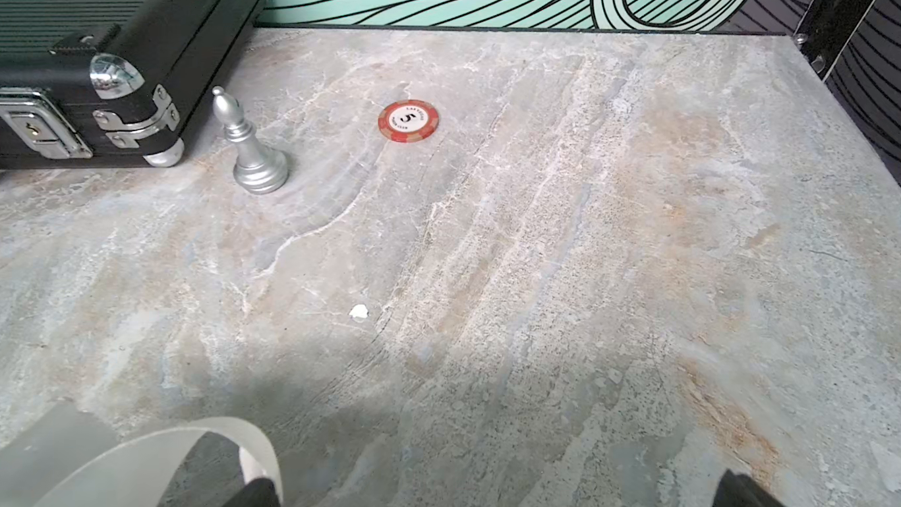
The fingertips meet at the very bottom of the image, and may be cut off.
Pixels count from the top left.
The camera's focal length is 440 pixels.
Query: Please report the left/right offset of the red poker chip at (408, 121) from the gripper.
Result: Left 5.8 cm
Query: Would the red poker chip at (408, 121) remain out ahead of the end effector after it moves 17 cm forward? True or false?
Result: True
